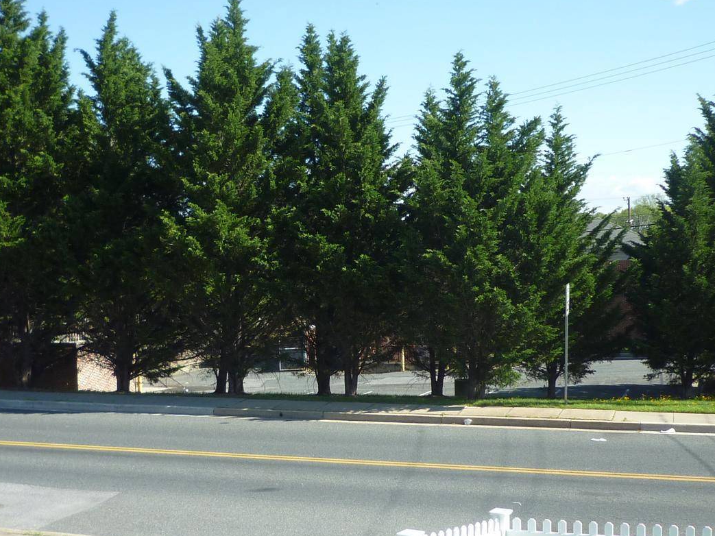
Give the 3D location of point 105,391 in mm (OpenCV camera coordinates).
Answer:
(-8348, 4083, 31207)

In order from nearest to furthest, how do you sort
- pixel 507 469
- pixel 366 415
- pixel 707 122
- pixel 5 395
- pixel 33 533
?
pixel 33 533
pixel 507 469
pixel 366 415
pixel 5 395
pixel 707 122

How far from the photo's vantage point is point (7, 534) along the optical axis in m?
11.3

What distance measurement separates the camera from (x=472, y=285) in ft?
74.3

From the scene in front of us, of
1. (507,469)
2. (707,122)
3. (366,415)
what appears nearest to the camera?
(507,469)

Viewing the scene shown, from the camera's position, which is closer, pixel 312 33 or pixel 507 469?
pixel 507 469

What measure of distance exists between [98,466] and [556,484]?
761 centimetres

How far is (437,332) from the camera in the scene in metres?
24.0

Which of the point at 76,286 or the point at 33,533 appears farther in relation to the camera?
the point at 76,286

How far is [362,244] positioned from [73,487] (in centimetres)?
1272

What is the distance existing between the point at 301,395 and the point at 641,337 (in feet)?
36.4

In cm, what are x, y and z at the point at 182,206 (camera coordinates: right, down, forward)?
(-524, -181, 2865)

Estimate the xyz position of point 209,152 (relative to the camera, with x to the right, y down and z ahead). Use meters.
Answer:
(-3.92, -3.02, 25.42)

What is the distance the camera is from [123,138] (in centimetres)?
2857

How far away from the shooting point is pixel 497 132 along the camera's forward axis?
24370 mm

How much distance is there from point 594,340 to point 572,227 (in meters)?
4.13

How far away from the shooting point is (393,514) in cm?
1225

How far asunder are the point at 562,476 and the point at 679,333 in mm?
14015

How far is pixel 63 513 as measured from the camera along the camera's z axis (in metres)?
12.6

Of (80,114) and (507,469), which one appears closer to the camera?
(507,469)

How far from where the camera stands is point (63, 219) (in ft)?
91.5

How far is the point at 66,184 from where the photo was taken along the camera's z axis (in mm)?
28615

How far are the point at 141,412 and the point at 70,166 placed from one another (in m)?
9.06
